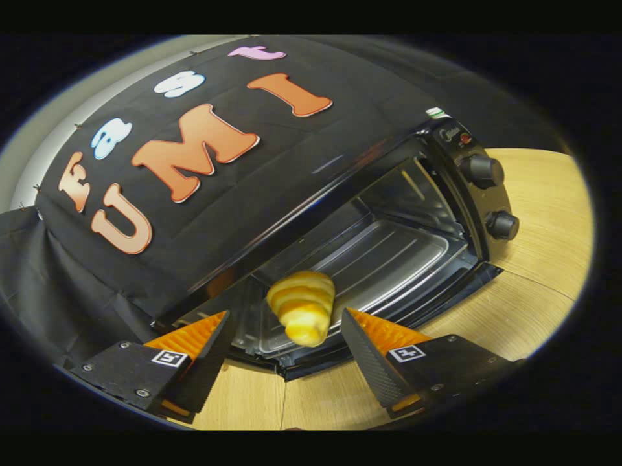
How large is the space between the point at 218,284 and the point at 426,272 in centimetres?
19.9

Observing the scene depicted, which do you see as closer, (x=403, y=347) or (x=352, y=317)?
(x=403, y=347)

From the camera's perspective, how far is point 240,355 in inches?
7.47

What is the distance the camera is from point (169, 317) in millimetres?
146

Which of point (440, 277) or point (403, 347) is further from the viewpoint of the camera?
point (440, 277)

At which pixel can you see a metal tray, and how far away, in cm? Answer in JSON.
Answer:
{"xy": [390, 255], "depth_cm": 23.8}

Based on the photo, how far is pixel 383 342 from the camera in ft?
0.313

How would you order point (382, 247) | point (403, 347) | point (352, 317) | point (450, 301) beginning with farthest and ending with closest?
point (382, 247), point (450, 301), point (352, 317), point (403, 347)

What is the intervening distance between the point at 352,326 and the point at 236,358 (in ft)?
0.513

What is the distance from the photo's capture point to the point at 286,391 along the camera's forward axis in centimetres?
19.9

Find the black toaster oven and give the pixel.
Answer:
(451, 139)

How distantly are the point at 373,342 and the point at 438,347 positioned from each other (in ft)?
0.125

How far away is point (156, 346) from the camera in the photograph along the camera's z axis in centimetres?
7.2

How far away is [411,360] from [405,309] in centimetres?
14.3

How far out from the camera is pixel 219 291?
14.9 cm

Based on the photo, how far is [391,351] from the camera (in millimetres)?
77

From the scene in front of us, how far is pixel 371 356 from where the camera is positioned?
85 millimetres

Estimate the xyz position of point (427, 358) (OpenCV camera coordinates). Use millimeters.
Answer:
(56, 63, 65)

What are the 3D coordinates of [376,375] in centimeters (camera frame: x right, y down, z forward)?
(3.4, 7.7, 7.3)

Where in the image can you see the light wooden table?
(545, 246)
